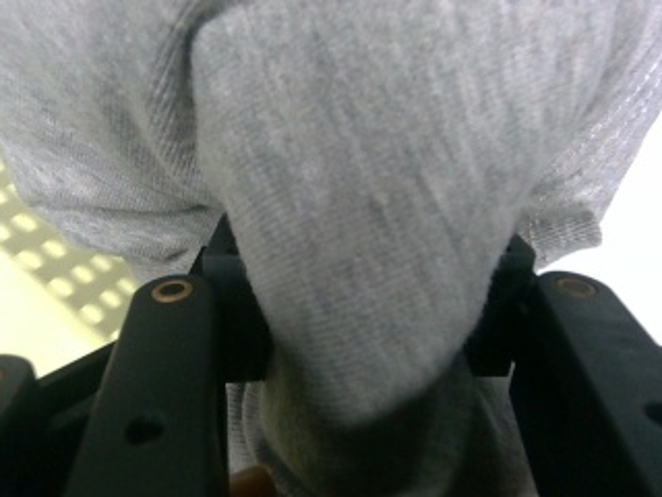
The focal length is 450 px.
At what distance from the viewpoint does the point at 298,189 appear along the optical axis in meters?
0.067

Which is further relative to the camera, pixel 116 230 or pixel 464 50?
pixel 116 230

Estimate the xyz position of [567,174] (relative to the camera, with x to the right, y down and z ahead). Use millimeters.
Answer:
(51, -16, 98)

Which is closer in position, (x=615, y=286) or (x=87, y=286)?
(x=87, y=286)

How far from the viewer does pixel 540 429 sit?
0.072m

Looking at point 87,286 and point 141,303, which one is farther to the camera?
point 87,286

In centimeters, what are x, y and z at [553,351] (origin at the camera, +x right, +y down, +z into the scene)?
(3.4, 1.6, 6.8)

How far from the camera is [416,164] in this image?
0.066 m

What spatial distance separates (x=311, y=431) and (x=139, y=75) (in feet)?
0.226

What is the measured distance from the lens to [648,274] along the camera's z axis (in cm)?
23.4

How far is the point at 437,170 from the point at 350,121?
0.015 meters

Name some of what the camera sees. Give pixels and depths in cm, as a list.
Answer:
- grey fabric (365,208): 6.7 cm

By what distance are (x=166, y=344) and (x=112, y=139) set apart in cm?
4.7

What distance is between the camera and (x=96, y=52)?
78 millimetres

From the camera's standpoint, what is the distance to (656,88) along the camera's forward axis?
9.0 centimetres

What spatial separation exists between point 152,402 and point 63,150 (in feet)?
0.218

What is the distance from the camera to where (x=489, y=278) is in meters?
0.076

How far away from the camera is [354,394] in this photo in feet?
0.244
